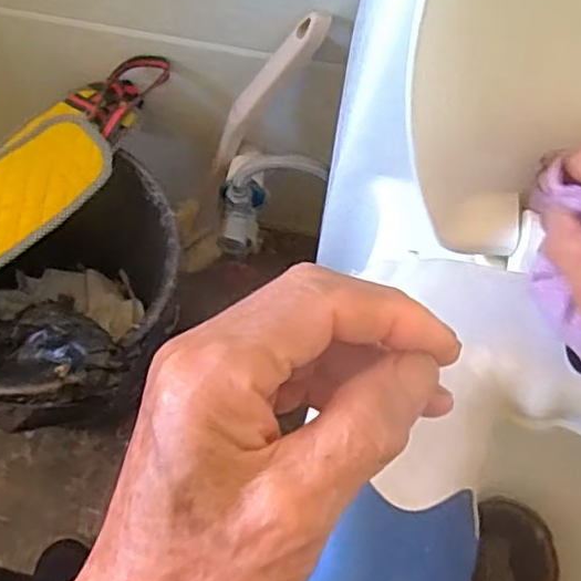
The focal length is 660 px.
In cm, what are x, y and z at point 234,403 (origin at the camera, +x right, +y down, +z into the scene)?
(-1.5, 2.9, 18.0)

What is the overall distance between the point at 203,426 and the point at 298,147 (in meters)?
0.507

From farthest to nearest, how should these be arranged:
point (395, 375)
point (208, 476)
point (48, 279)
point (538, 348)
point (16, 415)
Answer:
1. point (48, 279)
2. point (16, 415)
3. point (538, 348)
4. point (395, 375)
5. point (208, 476)

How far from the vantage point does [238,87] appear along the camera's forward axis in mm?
604

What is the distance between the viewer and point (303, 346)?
0.623 ft

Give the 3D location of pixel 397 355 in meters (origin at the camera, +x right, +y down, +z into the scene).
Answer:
(0.032, 0.019, 0.209)

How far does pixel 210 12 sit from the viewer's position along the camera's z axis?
21.76 inches

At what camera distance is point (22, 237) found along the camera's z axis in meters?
0.550

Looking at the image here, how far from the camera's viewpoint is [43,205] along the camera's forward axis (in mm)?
558

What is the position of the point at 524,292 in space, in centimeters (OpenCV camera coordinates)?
(12.8, 0.0, 37.7)

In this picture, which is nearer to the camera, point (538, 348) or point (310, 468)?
point (310, 468)

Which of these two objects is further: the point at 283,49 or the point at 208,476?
the point at 283,49

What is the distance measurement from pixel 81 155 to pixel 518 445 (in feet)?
1.456

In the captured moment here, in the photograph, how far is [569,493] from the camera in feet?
1.828

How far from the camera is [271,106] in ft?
2.035

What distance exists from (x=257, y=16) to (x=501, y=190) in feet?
0.916

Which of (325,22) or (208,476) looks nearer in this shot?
(208,476)

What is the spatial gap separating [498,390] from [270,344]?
21.6 cm

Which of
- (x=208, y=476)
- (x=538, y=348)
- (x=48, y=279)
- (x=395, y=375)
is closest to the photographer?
(x=208, y=476)

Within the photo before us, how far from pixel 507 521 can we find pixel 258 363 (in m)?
0.455

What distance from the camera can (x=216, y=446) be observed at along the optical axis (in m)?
0.179

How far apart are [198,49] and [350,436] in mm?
480

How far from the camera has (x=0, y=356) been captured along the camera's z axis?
0.524m
